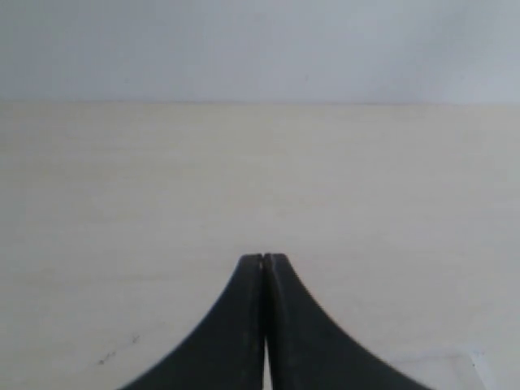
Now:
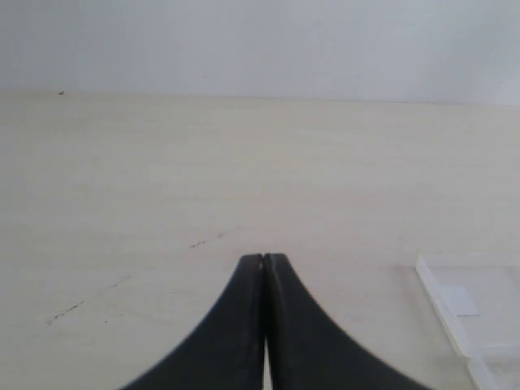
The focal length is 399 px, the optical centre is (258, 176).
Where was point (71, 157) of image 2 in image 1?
out of view
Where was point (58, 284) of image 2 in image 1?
out of view
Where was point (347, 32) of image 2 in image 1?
[293, 40]
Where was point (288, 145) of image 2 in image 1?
[226, 184]
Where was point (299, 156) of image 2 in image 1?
[237, 200]
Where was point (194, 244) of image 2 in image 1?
[105, 355]
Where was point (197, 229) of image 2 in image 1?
[110, 330]
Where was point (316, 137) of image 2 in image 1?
[258, 169]
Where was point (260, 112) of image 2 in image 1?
[196, 133]
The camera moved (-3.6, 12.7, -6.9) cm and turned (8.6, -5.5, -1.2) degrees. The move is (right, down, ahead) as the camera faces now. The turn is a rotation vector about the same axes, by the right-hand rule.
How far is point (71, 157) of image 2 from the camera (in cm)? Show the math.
In image 1: out of view, so can't triangulate
Estimated depth ≈ 50.3 cm
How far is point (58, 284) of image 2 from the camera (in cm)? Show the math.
In image 1: out of view, so can't triangulate
Estimated depth ≈ 33.6 cm
